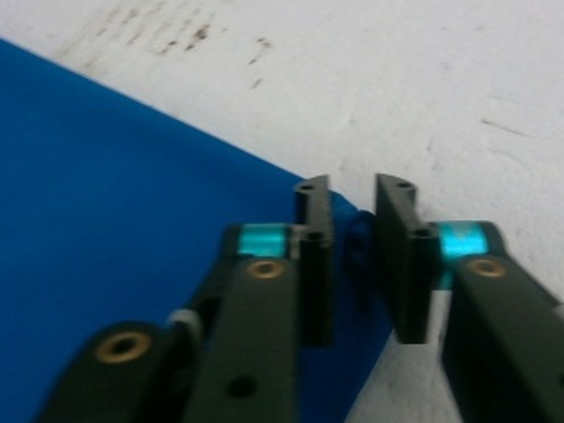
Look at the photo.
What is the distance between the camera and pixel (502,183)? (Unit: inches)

4.3in

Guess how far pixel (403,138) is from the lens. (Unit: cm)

12.5cm

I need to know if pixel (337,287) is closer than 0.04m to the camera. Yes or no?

no

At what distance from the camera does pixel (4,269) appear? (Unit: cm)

13.0cm

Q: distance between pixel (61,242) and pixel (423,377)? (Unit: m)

0.117m

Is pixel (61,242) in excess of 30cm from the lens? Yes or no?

no

